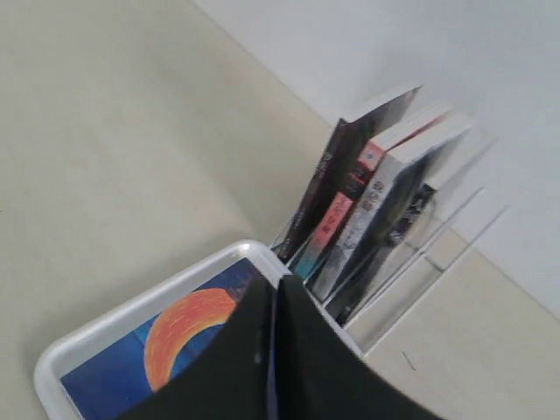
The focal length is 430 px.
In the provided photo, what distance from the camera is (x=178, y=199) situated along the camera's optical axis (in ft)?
1.789

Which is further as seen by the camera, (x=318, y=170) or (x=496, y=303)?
(x=496, y=303)

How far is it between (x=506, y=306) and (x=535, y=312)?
4.5 centimetres

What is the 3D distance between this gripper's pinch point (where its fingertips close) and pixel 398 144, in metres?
0.291

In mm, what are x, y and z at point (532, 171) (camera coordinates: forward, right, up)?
(544, 318, 26)

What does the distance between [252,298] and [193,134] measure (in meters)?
0.565

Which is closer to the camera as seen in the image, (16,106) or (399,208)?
(399,208)

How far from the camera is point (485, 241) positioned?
62.3cm

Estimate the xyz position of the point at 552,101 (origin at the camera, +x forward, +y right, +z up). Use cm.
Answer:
(49.8, 31.4, 10.4)

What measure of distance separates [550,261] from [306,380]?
0.610 metres

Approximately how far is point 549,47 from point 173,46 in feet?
1.966

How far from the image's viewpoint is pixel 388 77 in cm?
63.9

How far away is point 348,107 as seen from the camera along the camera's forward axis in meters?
0.711

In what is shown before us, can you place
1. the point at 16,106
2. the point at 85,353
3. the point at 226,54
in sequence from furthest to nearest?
1. the point at 226,54
2. the point at 16,106
3. the point at 85,353

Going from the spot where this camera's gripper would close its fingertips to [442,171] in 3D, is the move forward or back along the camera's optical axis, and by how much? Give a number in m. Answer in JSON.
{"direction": "forward", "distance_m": 0.250}

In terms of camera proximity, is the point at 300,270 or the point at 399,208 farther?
the point at 300,270

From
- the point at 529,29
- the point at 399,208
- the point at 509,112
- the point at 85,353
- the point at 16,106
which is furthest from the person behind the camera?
the point at 16,106

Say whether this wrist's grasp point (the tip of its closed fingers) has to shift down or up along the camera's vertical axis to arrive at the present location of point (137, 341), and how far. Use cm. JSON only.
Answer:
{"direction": "down", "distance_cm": 10.6}

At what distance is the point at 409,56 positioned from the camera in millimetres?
605

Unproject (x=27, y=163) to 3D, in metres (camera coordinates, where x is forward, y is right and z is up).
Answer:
(0.523, -0.301, 0.034)

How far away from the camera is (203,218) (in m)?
0.536

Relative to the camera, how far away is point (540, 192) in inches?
21.50

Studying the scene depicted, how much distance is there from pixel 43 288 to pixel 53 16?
1.812 ft

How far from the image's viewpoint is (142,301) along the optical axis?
0.437m

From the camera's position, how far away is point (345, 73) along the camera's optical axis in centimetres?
69.4

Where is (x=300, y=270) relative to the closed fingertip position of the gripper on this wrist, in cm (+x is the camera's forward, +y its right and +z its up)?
(38.0, 2.7, -6.0)

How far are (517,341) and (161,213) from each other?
0.464 m
